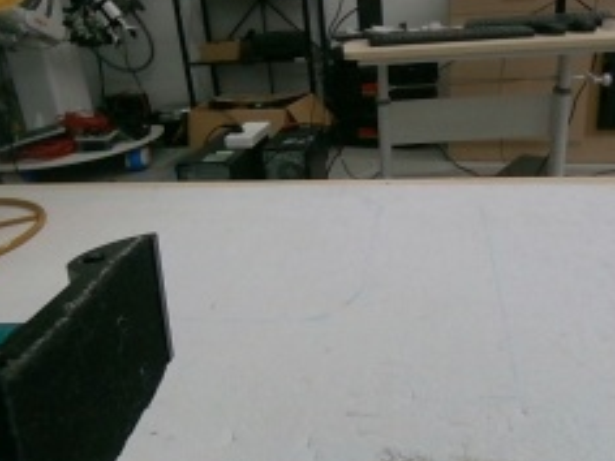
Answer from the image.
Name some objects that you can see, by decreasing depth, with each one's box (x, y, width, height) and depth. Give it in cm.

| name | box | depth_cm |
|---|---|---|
| cardboard box | [201, 39, 44, 24] | 302.3 |
| cardboard box | [188, 94, 146, 54] | 258.2 |
| black keyboard | [464, 10, 143, 24] | 154.9 |
| black keyboard | [365, 23, 169, 24] | 150.7 |

